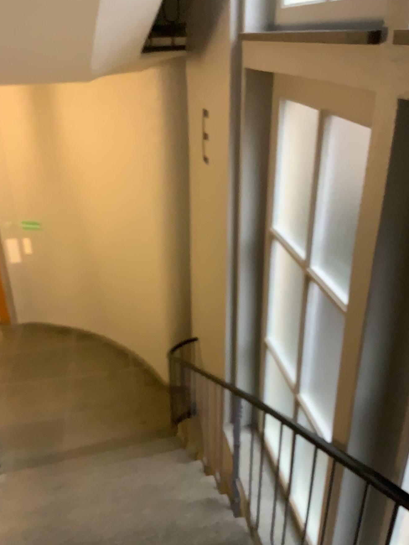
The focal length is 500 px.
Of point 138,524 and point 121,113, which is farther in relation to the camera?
point 121,113

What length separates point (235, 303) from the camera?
3615mm

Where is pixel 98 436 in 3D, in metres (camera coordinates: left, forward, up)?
(1.03, 4.88, -1.60)

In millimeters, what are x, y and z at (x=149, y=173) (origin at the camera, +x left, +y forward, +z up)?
(535, 4916, 964)

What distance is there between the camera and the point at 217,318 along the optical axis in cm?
430

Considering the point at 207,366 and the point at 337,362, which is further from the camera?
the point at 207,366

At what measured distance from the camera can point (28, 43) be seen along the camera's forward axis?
9.59 ft

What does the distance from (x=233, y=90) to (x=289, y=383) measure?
1.92m

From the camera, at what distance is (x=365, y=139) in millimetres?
2154

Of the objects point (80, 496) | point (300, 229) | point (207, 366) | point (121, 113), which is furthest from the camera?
point (121, 113)

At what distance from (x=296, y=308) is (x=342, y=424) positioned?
1.21 meters

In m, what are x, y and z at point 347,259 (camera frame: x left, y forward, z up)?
(-0.68, 2.41, 0.06)

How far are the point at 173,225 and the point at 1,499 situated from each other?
2.71 meters

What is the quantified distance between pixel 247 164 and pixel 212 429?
6.00 feet

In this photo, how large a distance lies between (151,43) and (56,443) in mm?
3611

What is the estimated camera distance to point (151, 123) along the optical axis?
4650 millimetres

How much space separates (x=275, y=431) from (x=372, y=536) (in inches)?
29.1

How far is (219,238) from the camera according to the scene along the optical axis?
13.0ft

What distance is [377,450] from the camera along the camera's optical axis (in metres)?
2.03

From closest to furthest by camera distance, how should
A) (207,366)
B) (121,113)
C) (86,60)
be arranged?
(86,60), (207,366), (121,113)

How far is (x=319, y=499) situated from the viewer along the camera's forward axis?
2170 mm

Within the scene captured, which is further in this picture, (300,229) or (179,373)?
(179,373)

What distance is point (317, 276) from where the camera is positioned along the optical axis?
2.61 metres
